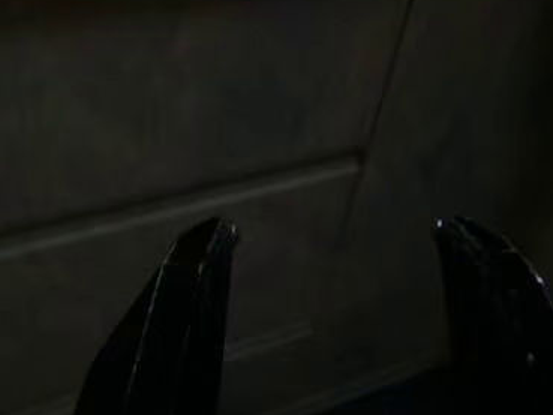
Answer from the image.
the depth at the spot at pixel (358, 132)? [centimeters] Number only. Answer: 32.8
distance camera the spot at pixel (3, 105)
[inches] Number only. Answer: 9.6
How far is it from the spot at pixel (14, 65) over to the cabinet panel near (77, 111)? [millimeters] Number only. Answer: 33
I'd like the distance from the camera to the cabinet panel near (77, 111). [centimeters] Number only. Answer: 25.8
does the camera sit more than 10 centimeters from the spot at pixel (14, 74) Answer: Yes.
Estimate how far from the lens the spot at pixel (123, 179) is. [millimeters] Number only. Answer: 296
